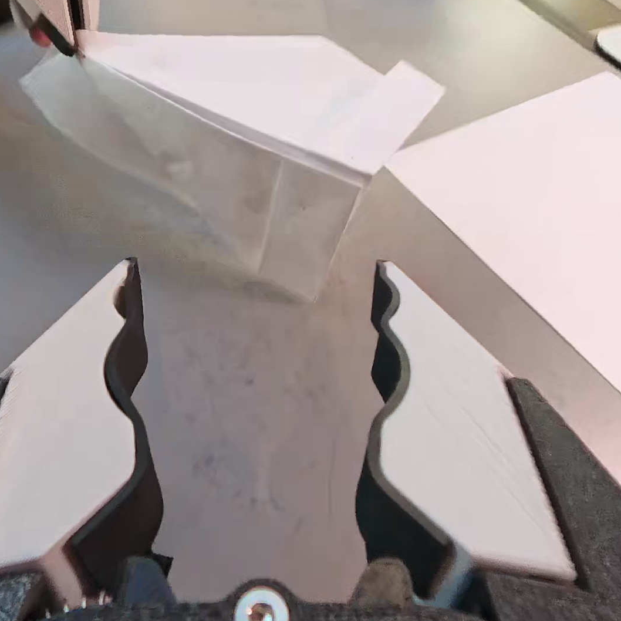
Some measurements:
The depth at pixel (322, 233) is 0.198 meters.
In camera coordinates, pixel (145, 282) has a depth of 0.223 meters.
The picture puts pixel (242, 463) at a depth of 0.189 meters.
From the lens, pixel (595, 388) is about 0.252 meters away.
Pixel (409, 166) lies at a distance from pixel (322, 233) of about 0.147 meters.
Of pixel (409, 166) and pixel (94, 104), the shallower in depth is pixel (94, 104).
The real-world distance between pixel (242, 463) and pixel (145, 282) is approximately 0.099 meters.
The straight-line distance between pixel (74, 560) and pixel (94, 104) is 0.192 meters.
